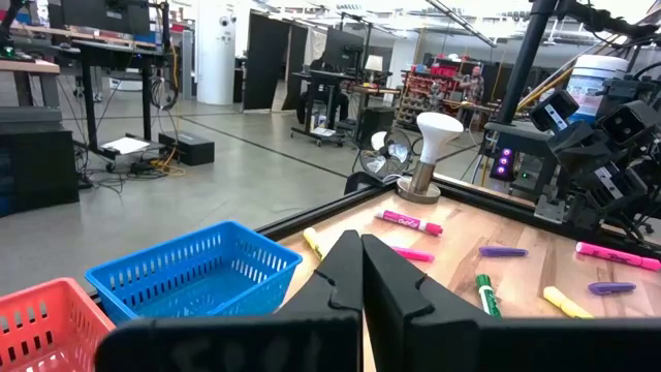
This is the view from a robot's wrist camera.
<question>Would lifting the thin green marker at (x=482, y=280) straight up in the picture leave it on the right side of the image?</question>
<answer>Yes</answer>
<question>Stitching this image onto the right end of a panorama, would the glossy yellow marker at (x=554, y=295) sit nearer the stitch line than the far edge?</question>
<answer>No</answer>
